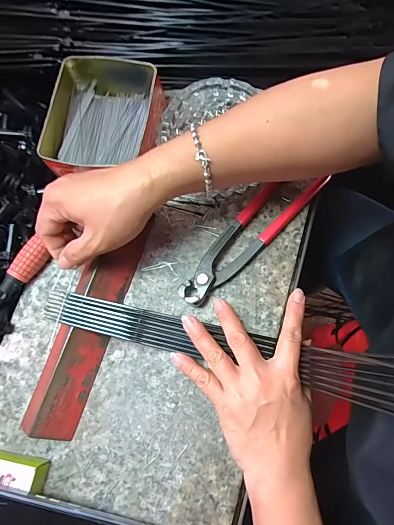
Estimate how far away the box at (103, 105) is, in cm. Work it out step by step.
Edge pixels: (46, 115), (161, 115)
Real span ≈ 12.0 cm
Span in the image = 161 − 46 = 115 px
Focal length ≈ 340 px
Depth = focal length × real span / span in the image = 340 × 12.0 / 115 = 35.5 cm
